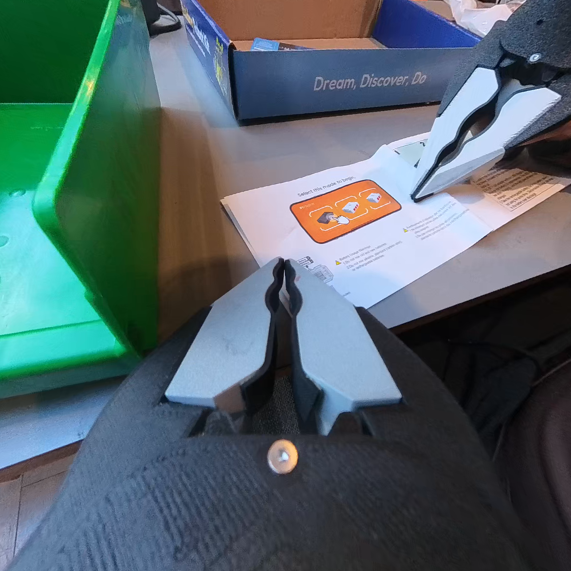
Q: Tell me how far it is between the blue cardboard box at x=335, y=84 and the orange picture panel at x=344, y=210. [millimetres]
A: A string stretched from the blue cardboard box at x=335, y=84 to the orange picture panel at x=344, y=210 would measure 156 mm.
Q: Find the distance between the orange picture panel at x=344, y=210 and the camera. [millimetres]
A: The distance between the lens and the orange picture panel at x=344, y=210 is 209 mm.
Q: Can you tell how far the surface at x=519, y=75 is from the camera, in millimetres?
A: In this image, the depth of the surface at x=519, y=75 is roughly 190 mm.
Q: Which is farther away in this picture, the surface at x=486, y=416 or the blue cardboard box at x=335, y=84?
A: Checking the surface at x=486, y=416 against the blue cardboard box at x=335, y=84, the farther from the camera turns out to be the blue cardboard box at x=335, y=84.
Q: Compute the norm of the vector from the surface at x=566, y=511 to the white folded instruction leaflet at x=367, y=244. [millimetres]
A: The Euclidean distance from the surface at x=566, y=511 to the white folded instruction leaflet at x=367, y=244 measures 216 mm.
